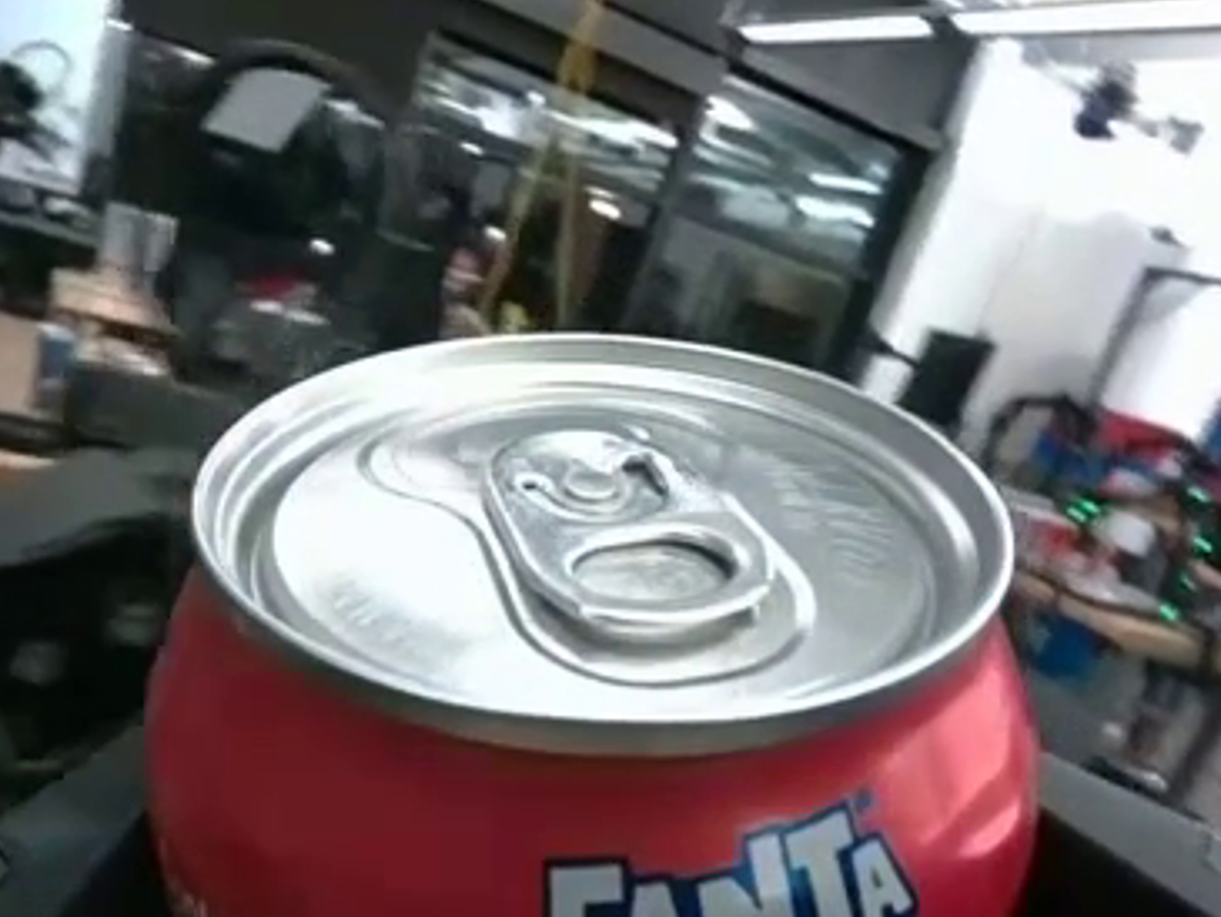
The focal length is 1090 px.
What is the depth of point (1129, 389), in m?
3.77
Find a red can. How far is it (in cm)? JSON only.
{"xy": [593, 741], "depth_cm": 5.5}
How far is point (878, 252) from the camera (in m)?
4.24
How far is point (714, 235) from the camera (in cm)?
424.8
